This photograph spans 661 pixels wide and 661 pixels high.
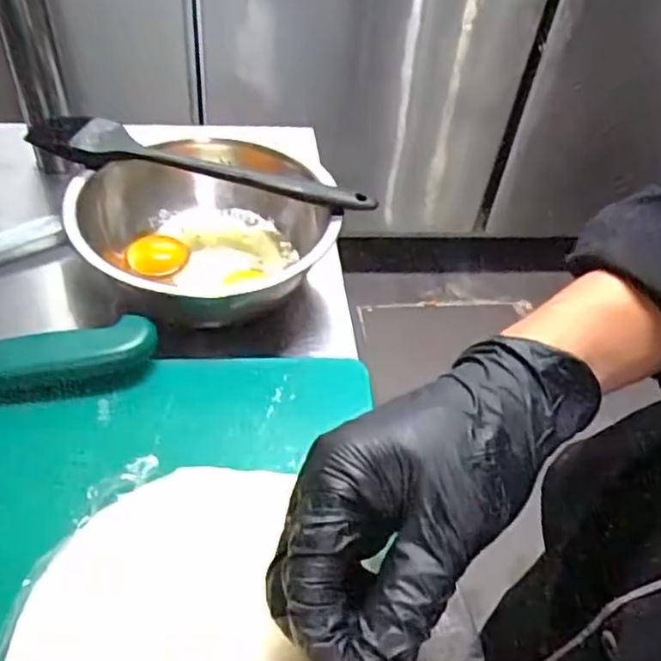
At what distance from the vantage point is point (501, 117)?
1.692 metres

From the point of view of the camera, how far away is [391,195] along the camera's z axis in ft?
5.929

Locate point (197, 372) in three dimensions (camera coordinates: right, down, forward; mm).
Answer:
(-80, 26, 396)

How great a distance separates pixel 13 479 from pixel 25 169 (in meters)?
0.311

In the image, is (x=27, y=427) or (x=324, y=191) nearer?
(x=27, y=427)

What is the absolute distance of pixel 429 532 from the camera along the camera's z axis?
0.218 m

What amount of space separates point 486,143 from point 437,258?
0.326 metres

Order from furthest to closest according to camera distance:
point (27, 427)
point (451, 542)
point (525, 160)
point (525, 160) > point (27, 427) > point (451, 542)

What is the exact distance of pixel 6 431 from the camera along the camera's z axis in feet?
1.182

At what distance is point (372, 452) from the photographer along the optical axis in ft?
0.746

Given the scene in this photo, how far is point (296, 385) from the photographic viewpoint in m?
0.390

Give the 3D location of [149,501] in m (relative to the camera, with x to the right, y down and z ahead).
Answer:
(-0.086, 0.081, 0.313)

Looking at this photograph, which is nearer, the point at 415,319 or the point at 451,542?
the point at 451,542

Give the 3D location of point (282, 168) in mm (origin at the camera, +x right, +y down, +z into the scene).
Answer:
(-37, -125, 507)

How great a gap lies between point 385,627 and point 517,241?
1.710 metres

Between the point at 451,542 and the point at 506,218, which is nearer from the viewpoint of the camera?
the point at 451,542

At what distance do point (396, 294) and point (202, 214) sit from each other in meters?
1.338

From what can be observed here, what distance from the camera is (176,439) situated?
14.22 inches

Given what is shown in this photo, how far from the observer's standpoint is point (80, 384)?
1.245 feet

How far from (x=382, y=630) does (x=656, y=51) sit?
62.75 inches

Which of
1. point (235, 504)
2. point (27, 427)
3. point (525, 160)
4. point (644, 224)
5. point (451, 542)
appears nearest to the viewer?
point (451, 542)

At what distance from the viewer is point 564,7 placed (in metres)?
1.290

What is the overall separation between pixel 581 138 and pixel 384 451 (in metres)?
1.561
